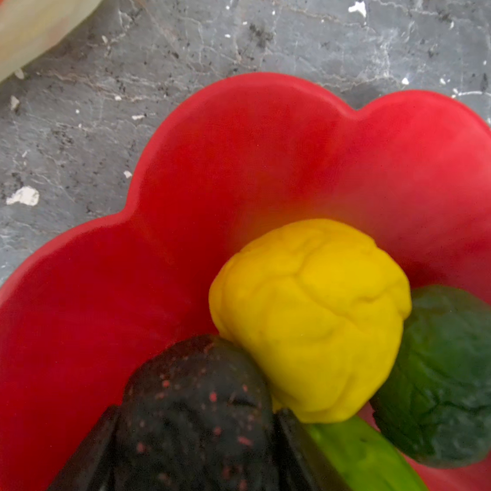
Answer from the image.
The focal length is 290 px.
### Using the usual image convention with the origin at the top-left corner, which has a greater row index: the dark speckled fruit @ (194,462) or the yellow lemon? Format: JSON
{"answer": "the dark speckled fruit"}

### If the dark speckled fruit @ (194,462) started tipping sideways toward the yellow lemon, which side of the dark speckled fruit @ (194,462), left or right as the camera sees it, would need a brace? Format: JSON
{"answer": "right"}

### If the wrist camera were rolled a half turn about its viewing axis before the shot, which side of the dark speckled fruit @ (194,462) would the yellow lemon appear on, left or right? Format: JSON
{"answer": "left"}

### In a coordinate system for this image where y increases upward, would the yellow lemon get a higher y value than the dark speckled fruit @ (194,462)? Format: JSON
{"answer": "yes"}

